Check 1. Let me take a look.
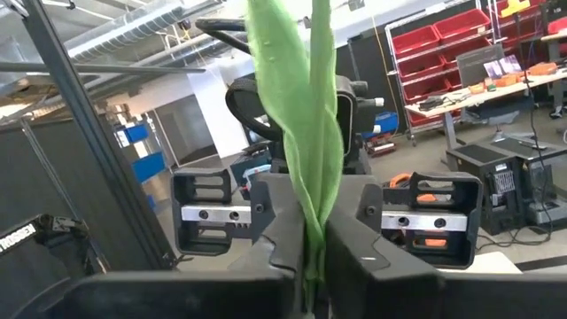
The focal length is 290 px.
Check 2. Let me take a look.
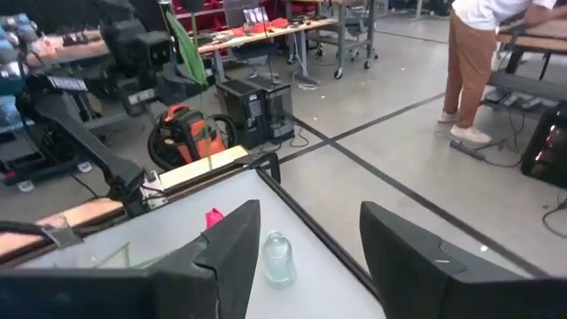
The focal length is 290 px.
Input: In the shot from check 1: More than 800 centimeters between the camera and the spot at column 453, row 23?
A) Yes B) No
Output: B
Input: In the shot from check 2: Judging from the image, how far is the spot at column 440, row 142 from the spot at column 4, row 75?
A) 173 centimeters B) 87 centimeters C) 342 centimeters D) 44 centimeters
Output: C
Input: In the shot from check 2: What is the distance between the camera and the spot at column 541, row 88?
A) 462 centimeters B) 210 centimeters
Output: B
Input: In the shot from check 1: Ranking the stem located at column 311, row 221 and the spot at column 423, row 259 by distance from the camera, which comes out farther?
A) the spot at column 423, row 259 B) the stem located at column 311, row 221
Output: A
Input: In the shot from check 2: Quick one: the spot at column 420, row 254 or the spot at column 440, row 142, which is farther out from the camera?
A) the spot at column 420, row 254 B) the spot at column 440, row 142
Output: B
